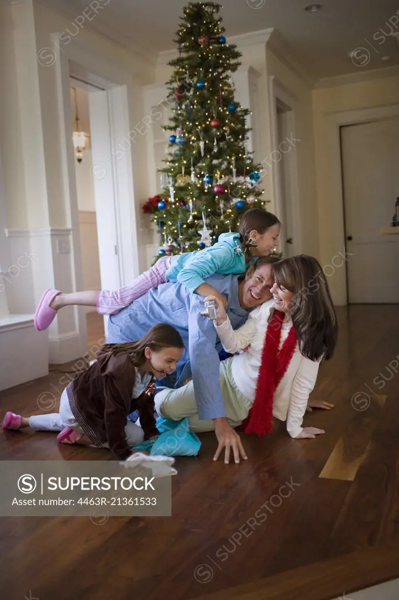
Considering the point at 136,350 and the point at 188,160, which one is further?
the point at 188,160

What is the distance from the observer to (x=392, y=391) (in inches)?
118

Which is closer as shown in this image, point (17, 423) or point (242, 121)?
point (17, 423)

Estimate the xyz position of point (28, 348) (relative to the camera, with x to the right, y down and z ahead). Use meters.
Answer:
(-1.11, 0.31, 3.64)

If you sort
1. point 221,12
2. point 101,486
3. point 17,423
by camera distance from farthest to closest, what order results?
1. point 221,12
2. point 17,423
3. point 101,486

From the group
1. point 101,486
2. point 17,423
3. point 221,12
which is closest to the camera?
point 101,486

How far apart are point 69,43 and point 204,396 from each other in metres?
3.35

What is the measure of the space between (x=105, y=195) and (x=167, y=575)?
429cm

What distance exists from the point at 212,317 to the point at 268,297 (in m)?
0.41

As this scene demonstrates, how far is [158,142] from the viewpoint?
5.43 m

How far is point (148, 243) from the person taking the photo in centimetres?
537

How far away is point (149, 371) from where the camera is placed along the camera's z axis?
7.11ft

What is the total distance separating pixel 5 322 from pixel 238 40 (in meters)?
3.57

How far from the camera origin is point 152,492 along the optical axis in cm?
189

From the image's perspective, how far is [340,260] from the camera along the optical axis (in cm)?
717

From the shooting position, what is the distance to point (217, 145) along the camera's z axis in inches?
163

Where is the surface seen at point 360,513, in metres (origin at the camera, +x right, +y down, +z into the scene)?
(0.48, 0.63, 1.66)

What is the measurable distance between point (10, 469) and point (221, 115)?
2.95m

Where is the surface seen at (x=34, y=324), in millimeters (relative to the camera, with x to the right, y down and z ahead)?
(-968, 143, 3281)

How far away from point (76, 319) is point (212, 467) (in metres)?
2.54

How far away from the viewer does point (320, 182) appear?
7297mm

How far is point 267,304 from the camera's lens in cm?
241

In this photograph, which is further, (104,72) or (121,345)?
(104,72)
